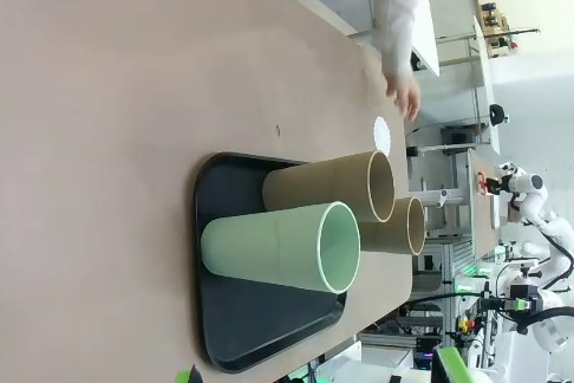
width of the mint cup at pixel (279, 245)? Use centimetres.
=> Something like 7.3 centimetres.
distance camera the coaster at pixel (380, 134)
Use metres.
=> About 0.950 metres.
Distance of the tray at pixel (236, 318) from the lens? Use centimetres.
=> That's 50.4 centimetres.
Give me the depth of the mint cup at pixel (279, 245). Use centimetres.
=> I'd say 39.4 centimetres.
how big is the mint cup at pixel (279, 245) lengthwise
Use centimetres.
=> Around 17.2 centimetres, longest side.
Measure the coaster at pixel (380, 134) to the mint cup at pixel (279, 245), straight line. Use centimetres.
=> I get 62.0 centimetres.
